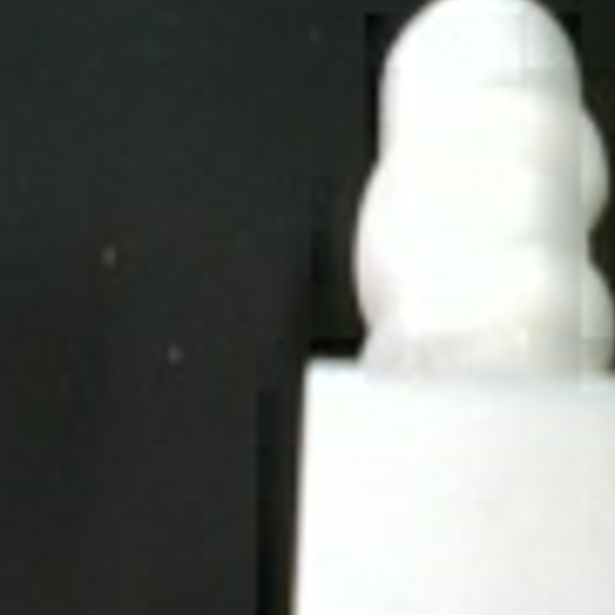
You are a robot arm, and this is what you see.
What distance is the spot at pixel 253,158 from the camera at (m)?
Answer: About 0.122 meters from the camera.
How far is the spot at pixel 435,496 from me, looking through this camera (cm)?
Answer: The depth is 7.2 centimeters.
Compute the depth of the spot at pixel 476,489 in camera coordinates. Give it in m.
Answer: The camera is 0.072 meters from the spot at pixel 476,489.
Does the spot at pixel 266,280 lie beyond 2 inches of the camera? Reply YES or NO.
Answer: YES.
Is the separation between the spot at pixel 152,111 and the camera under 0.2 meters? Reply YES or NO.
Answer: YES.
